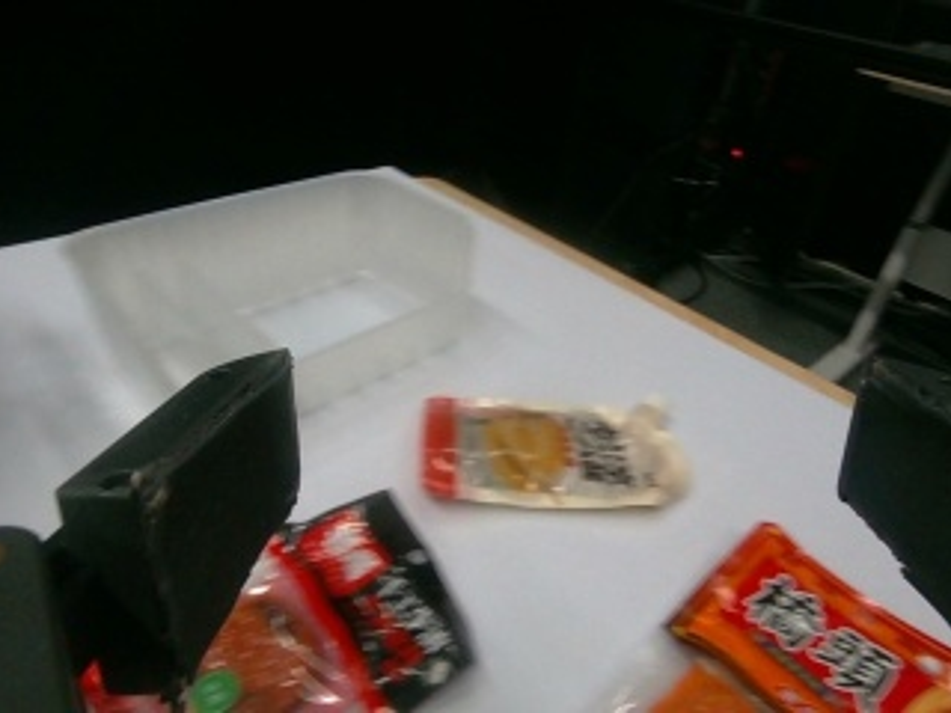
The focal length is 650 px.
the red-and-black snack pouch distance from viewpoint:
32.3 centimetres.
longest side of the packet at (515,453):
16.0 centimetres.
